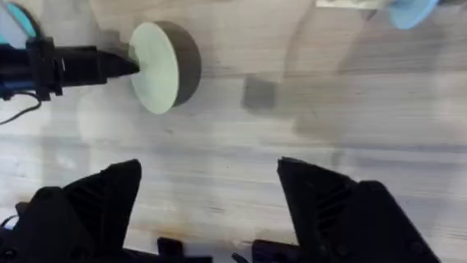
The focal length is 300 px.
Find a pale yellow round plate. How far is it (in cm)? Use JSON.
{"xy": [156, 79], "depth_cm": 39.2}
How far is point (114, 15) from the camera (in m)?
0.41
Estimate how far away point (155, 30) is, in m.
0.36
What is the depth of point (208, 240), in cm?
49.3
